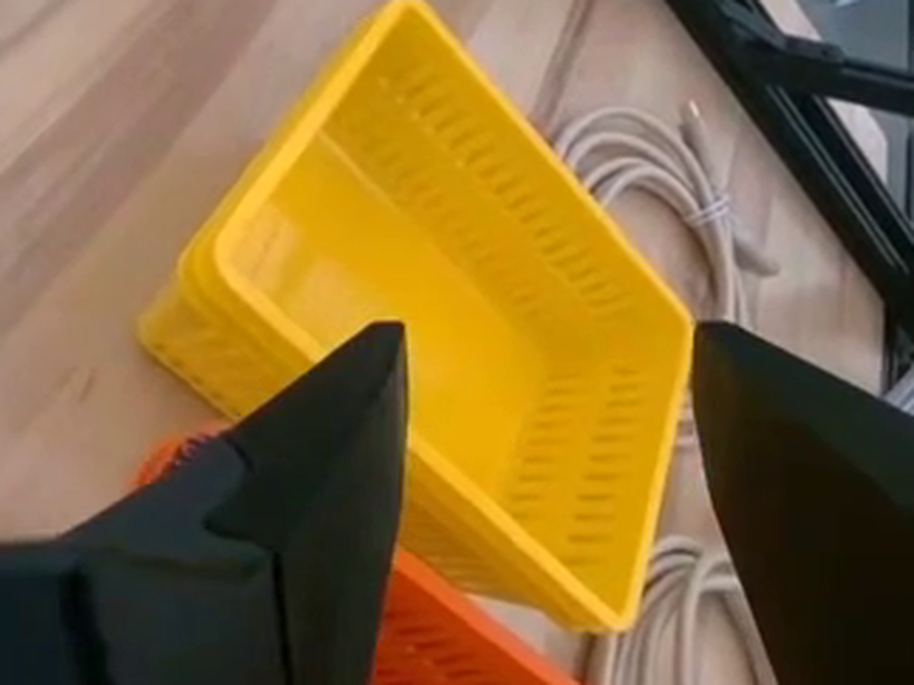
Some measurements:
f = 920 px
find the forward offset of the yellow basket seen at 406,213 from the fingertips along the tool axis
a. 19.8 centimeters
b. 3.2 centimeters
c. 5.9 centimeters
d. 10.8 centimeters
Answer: a. 19.8 centimeters
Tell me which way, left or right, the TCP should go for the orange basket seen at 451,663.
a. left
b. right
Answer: a. left
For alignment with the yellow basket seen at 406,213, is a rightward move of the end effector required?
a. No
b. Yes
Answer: a. No
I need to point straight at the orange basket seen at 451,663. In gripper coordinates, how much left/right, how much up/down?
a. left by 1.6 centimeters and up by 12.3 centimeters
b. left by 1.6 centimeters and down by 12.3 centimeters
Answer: b. left by 1.6 centimeters and down by 12.3 centimeters
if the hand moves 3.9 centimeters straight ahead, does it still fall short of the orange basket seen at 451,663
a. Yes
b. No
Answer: a. Yes
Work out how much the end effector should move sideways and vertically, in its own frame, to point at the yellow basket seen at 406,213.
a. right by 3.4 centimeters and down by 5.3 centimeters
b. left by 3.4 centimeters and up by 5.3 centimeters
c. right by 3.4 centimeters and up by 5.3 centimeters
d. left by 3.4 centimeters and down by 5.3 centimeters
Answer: d. left by 3.4 centimeters and down by 5.3 centimeters
